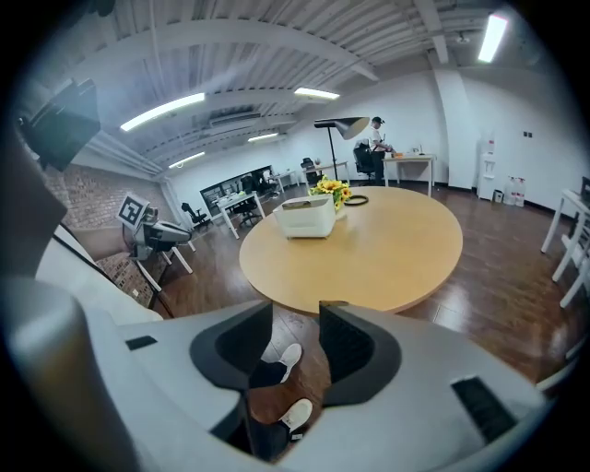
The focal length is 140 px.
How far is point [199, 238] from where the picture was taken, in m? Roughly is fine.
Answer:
3.6
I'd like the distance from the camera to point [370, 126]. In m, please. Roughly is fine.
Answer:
2.8
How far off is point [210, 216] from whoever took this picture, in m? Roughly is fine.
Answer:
4.9
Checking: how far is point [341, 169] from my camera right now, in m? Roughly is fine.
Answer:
4.0
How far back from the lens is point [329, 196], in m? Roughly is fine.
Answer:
0.5
